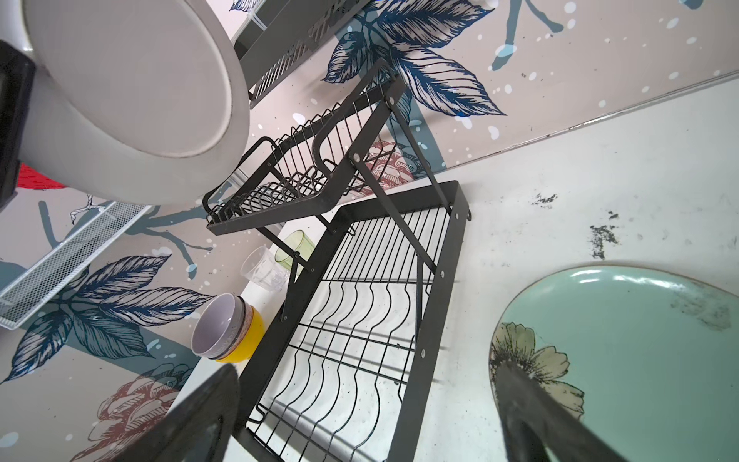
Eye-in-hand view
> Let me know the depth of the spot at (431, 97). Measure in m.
0.518 m
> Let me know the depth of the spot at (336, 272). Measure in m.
0.520 m
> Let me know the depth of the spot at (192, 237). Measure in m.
0.758 m
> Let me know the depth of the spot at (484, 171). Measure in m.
0.496 m
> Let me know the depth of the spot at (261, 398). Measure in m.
0.424 m
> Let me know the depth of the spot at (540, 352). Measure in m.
0.255 m
